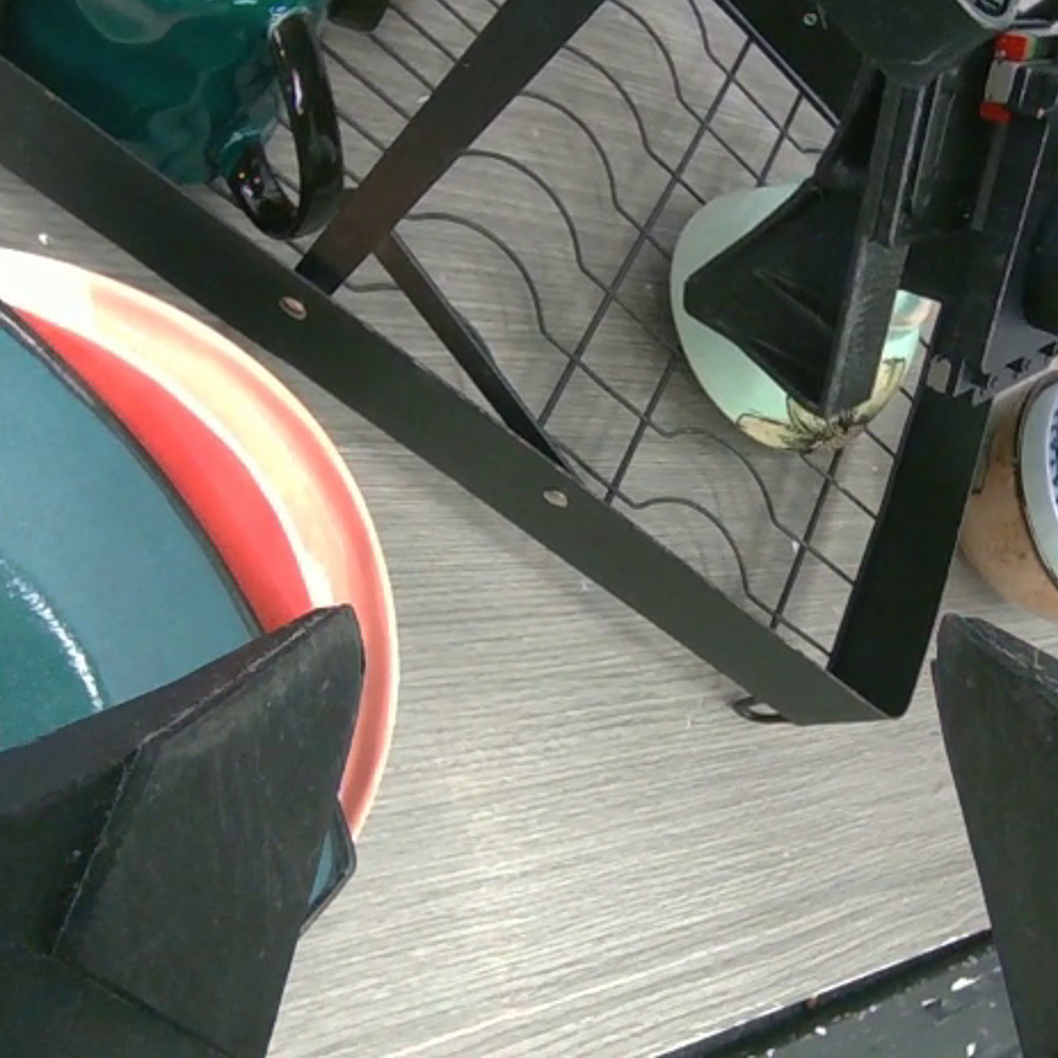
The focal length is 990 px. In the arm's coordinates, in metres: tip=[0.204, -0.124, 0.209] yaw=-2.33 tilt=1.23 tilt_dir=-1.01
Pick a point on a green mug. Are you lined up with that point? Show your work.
Green mug: pixel (167, 42)
Spot straight below the gripper: (281, 715)
Gap right in the image ≈ -0.067 m
Gap up in the image ≈ 0.152 m
Image right, in the arm's axes = (cos(yaw), sin(yaw)) = (cos(-2.33), sin(-2.33)) = (-0.688, -0.725)
Image up, in the arm's axes = (-sin(yaw), cos(yaw)) = (0.725, -0.688)
Move = gap right × image right + gap up × image up = -0.067 × (-0.688, -0.725) + 0.152 × (0.725, -0.688) = (0.156, -0.056) m
New position = tip + move = (0.204, -0.124) + (0.156, -0.056) = (0.360, -0.180) m
Distance to move = √(0.156² + (-0.056)²) = 0.166 m
Lined up (within 0.02 m)? 0.166 ≥ 0.02, so no
